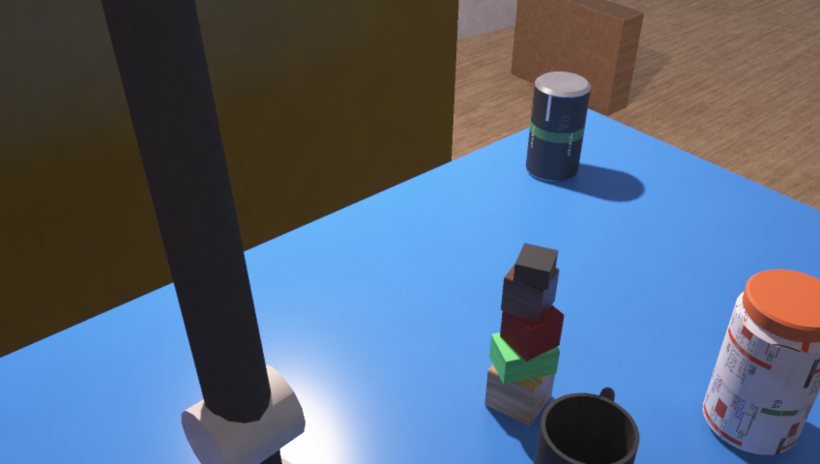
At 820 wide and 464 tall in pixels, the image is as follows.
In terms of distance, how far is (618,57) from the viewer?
2960mm

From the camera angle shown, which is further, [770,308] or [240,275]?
[770,308]

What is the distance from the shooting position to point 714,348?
736mm

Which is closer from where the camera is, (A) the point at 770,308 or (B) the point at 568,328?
(A) the point at 770,308

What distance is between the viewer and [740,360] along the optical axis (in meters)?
0.60

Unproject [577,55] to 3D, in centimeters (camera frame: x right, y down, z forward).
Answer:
(66.1, -69.6, 309.8)

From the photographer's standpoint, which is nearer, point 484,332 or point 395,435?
point 395,435

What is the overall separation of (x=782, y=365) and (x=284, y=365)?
1.346 feet

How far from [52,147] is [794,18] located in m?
4.02

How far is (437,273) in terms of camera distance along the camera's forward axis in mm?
825

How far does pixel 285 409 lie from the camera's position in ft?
1.67

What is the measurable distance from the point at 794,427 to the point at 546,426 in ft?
0.68

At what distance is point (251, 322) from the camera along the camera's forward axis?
46.7 cm

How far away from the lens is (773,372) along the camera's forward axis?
0.58 meters

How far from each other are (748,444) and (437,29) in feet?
2.81

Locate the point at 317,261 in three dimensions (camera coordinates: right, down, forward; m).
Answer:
(-0.099, 0.032, 0.839)

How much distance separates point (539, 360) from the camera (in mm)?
632
